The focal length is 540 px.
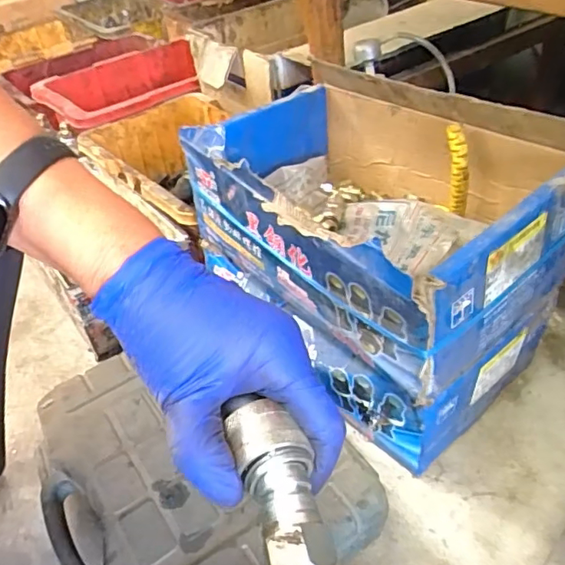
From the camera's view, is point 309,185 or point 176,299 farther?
point 309,185

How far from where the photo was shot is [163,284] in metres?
0.257

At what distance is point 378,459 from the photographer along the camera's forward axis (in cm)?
56.4

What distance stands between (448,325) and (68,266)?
26.4cm

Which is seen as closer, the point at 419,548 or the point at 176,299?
the point at 176,299

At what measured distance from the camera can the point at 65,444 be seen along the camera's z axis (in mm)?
521

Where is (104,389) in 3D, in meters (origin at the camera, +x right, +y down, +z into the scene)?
(-0.186, 0.113, 0.568)

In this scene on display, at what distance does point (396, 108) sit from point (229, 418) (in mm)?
450

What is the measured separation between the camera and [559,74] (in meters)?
0.978

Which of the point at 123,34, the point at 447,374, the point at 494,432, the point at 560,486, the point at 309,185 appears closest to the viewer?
the point at 447,374

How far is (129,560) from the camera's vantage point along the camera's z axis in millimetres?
431

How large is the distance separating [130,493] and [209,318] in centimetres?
29.6

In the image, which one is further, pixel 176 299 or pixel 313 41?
pixel 313 41

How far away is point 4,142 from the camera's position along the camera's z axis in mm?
255

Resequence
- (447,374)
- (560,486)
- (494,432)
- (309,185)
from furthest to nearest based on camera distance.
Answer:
(309,185)
(494,432)
(560,486)
(447,374)

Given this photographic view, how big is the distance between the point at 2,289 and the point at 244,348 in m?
0.187

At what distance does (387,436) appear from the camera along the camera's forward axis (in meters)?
0.526

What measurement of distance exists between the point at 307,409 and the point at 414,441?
0.947ft

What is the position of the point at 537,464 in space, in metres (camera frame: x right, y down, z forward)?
(0.258, 0.183, 0.538)

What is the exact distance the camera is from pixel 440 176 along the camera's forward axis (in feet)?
1.942

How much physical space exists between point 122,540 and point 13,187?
32.3 centimetres

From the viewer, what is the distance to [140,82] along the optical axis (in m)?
1.137

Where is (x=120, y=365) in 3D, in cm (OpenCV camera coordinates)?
(-17.6, 9.1, 59.1)
